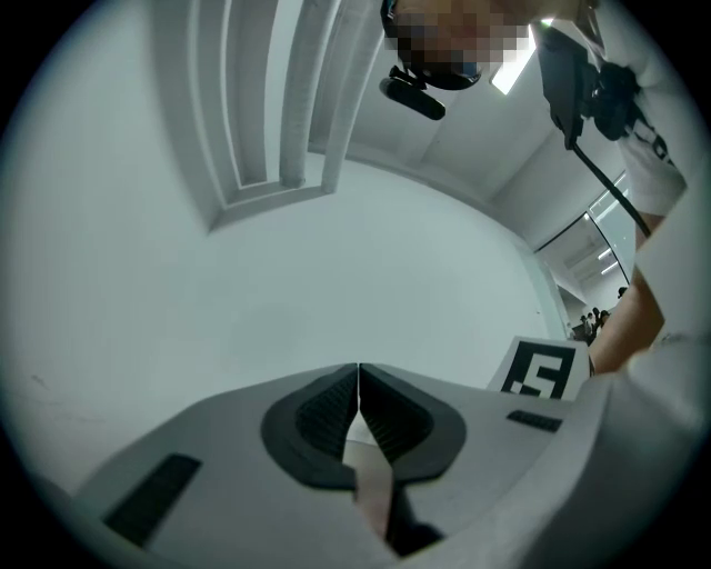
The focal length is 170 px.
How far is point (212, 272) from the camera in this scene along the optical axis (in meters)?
0.490

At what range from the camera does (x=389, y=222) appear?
2.860 feet

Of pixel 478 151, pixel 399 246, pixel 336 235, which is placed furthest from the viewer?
pixel 478 151

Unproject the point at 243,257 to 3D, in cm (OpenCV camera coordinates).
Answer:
(-41.8, -10.3, 55.2)

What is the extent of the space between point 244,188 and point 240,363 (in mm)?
827

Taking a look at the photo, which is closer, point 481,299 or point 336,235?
point 336,235

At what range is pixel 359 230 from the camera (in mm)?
776

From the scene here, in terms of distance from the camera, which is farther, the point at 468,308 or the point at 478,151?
the point at 478,151

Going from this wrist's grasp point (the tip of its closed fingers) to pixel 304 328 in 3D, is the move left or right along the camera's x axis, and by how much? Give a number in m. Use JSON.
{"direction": "left", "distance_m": 0.173}

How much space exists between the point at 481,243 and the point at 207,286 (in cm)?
169.4

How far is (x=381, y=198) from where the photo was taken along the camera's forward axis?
965 mm

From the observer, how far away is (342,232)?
29.12 inches

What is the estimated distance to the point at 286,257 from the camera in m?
0.604

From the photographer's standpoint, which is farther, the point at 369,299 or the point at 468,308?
the point at 468,308

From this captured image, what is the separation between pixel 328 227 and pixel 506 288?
1.290m

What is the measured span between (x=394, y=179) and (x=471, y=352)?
1264mm

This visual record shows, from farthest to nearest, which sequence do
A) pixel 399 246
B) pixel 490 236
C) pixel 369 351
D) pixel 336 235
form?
pixel 490 236 → pixel 399 246 → pixel 336 235 → pixel 369 351

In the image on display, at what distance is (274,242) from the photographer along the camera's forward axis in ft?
2.024

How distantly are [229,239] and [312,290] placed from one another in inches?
15.98

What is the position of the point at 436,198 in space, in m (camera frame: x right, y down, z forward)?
(0.664, -0.723, 1.230)

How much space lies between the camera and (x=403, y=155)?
5.588 ft

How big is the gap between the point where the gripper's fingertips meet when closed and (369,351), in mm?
466

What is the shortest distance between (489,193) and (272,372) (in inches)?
141.11

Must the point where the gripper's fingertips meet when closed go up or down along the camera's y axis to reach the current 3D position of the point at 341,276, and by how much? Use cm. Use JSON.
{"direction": "up", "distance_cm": 8.7}

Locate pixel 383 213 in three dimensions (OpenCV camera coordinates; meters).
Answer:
(0.155, -0.401, 0.895)

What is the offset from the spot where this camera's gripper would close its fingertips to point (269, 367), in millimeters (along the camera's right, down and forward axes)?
(-264, 190, 323)

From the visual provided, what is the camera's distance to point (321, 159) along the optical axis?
39.94 inches
